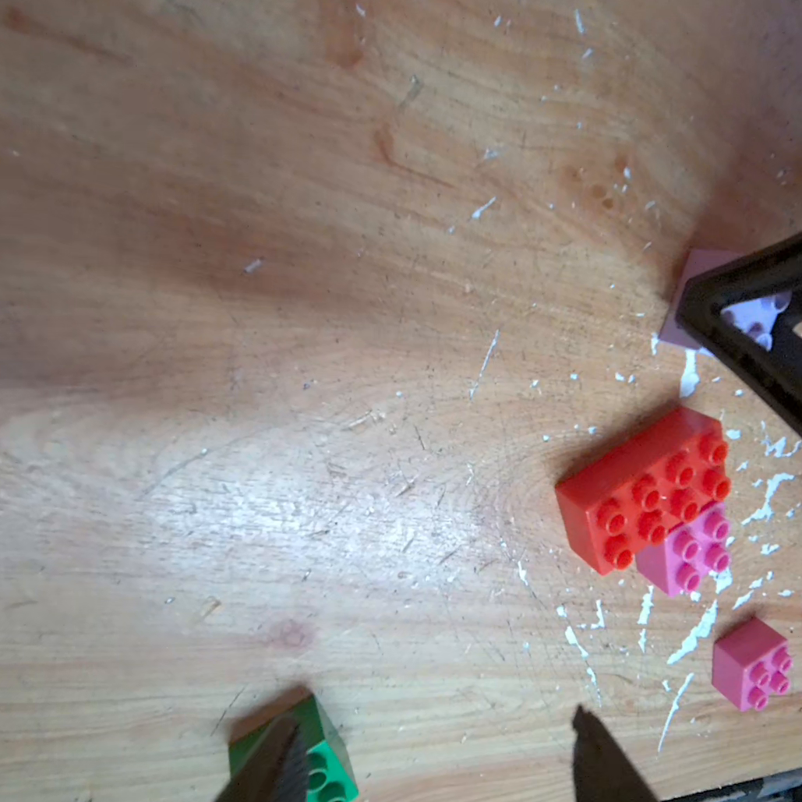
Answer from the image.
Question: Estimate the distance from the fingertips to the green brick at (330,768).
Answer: about 9.8 centimetres

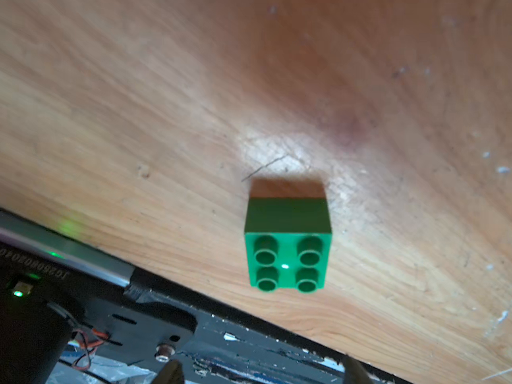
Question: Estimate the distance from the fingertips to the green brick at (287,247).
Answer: about 4.3 centimetres

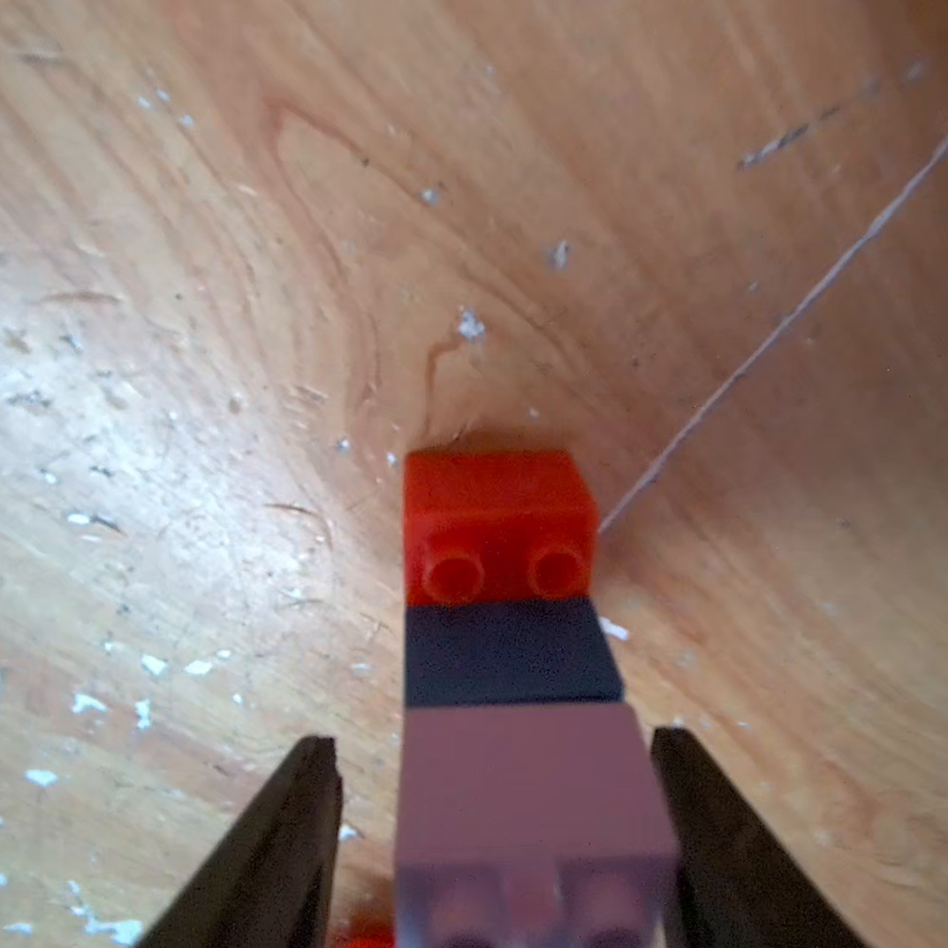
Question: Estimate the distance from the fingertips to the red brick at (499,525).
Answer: about 3.7 centimetres

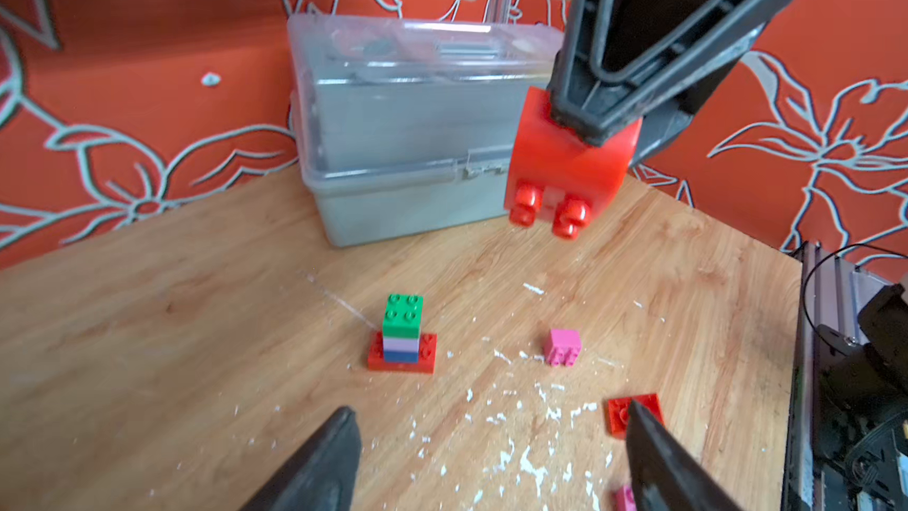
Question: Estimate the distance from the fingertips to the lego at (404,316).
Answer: about 22.8 centimetres

